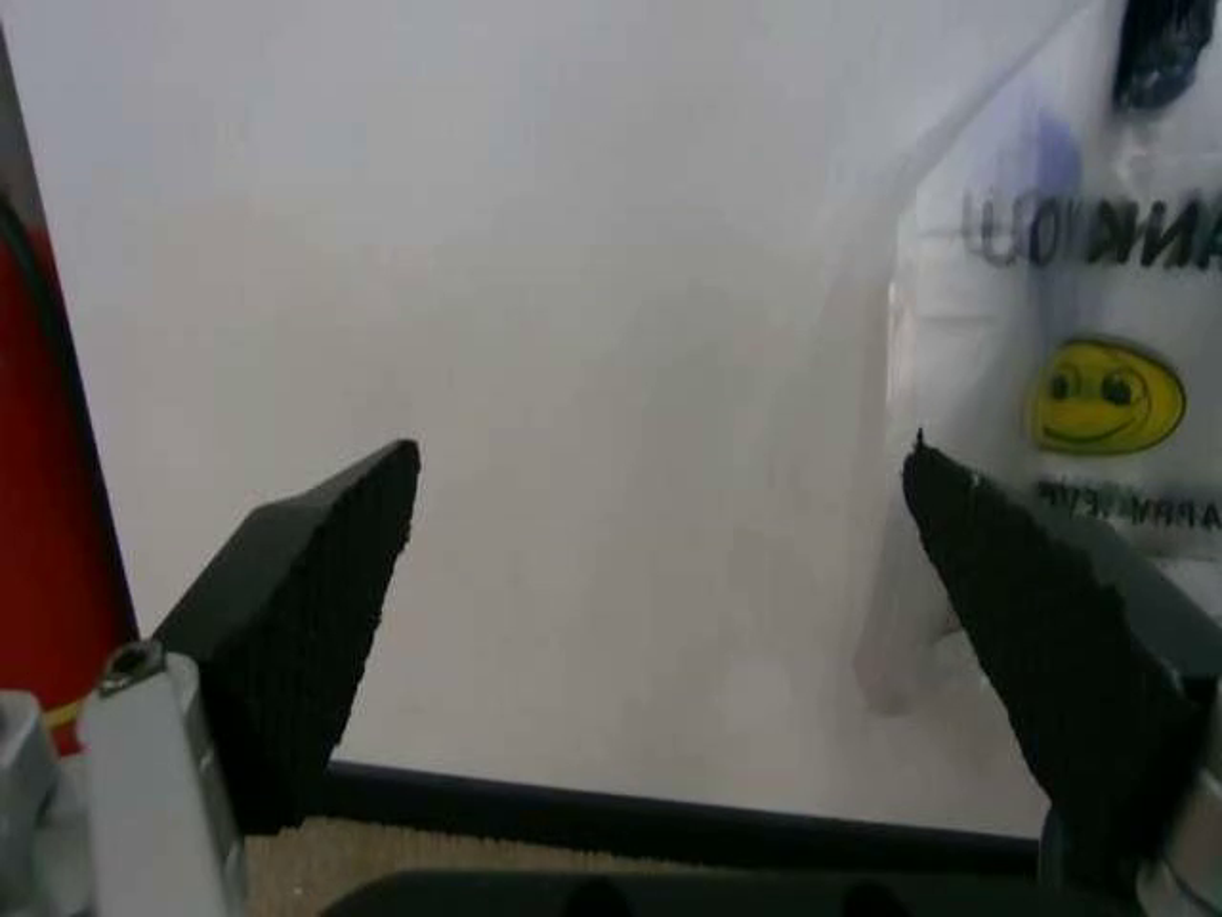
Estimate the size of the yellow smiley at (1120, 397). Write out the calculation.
Actual size ≈ 9.6 cm
Edges: (1032, 397), (1184, 397)
Apparent size = 1184 - 1032 = 152 px
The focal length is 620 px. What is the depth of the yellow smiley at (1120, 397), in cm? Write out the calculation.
Depth = focal length * actual size / apparent size = 620 * 9.6 / 152 = 39.2 cm
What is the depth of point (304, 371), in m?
0.486
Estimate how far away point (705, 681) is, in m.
0.517
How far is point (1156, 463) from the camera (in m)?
0.413
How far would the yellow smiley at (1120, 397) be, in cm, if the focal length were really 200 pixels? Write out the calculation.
Depth = focal length * actual size / apparent size = 200 * 9.6 / 152 = 12.6 cm
